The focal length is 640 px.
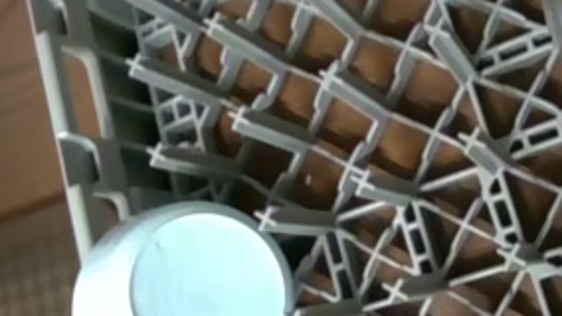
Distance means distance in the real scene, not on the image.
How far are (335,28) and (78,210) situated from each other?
18.7 cm

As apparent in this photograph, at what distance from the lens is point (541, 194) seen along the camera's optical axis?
33.4cm

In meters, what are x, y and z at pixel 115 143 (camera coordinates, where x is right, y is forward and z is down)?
(-0.100, 0.406, -0.008)

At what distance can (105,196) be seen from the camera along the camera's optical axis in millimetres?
384

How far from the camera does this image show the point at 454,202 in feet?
1.160

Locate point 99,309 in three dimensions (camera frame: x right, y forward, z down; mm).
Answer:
(-88, 318, 75)

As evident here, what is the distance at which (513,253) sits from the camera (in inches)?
12.70

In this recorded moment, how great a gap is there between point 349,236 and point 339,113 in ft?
0.255

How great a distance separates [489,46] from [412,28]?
49 millimetres

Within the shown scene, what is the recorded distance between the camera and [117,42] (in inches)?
17.80

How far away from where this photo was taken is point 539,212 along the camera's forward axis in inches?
13.11

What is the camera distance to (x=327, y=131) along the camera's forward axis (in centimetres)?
40.2

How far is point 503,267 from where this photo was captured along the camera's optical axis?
330 millimetres

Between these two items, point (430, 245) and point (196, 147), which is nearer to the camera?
point (430, 245)

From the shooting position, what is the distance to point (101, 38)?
1.442ft

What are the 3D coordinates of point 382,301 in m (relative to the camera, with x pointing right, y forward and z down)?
(0.059, 0.358, 0.082)

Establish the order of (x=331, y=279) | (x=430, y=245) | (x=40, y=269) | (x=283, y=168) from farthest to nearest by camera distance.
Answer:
(x=40, y=269)
(x=283, y=168)
(x=331, y=279)
(x=430, y=245)

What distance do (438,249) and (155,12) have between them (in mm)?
224

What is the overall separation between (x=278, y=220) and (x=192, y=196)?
0.395ft

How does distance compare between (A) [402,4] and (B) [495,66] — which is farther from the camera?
(A) [402,4]

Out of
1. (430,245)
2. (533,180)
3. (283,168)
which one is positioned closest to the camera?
(533,180)

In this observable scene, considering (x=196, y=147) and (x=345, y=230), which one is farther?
(x=196, y=147)

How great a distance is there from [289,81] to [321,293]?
5.34 inches
